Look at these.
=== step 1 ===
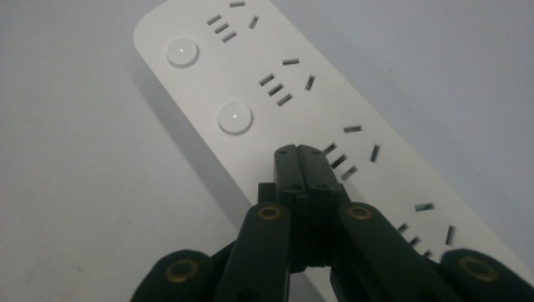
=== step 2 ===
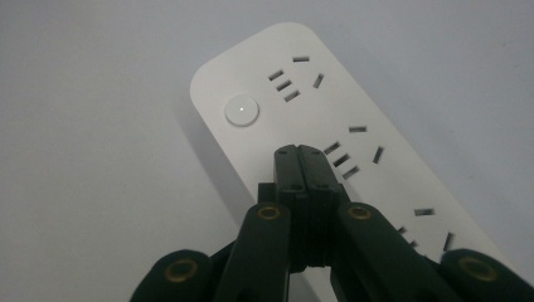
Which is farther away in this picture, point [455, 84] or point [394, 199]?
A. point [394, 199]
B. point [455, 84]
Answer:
B.
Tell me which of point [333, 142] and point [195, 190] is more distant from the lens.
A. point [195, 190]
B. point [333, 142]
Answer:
A.
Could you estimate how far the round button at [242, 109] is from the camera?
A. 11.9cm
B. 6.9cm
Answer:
A.
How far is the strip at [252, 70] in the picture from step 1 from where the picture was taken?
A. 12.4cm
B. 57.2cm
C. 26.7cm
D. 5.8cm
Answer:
A.
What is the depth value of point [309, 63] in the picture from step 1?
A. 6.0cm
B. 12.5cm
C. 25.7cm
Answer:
B.
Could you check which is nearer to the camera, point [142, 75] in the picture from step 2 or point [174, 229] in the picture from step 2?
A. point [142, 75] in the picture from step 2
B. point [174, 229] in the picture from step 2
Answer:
B.
